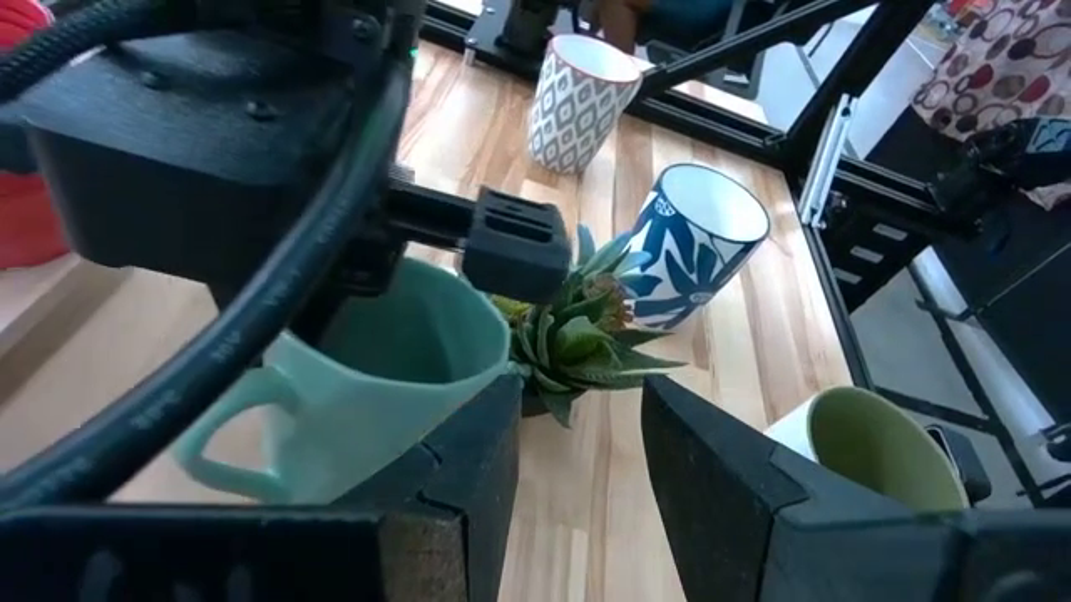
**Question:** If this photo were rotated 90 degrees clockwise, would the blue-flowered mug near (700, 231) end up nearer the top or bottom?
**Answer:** Bottom.

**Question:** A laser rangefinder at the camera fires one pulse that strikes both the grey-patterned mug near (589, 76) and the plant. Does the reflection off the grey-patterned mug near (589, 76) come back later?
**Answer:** Yes.

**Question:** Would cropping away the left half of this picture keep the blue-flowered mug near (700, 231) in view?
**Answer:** Yes.

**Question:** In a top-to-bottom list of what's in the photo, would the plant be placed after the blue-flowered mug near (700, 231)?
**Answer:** Yes.

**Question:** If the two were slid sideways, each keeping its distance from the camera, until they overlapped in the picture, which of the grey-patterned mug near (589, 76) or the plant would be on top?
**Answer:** The plant.

